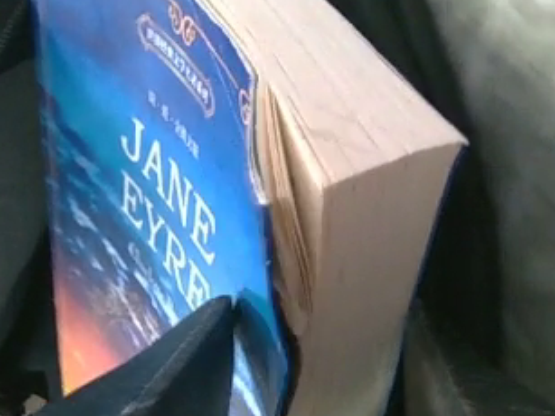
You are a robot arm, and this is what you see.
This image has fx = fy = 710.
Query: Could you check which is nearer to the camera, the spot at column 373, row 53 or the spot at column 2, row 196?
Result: Looking at the spot at column 373, row 53 and the spot at column 2, row 196, the camera sits closer to the spot at column 373, row 53.
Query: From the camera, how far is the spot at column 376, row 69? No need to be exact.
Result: Looking through the camera, the spot at column 376, row 69 is about 12 cm away.
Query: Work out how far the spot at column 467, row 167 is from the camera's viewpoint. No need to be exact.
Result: The estimated depth of the spot at column 467, row 167 from the camera is 15 cm.
